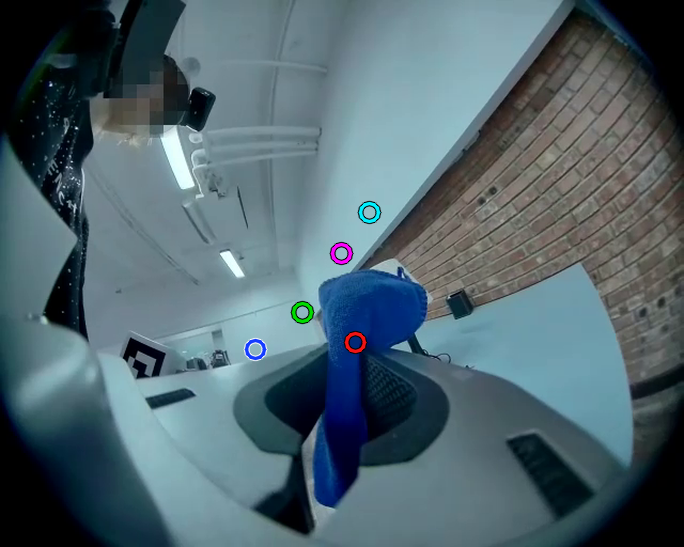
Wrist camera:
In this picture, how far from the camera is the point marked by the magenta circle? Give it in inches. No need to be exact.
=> roughly 68 in
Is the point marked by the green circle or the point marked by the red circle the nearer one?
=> the point marked by the red circle
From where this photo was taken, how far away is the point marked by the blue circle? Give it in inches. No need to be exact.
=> roughly 145 in
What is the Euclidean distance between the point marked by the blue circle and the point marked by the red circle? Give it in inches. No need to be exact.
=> roughly 187 in
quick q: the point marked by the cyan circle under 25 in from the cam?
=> nope
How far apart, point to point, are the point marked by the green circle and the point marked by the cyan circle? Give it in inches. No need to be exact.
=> roughly 155 in
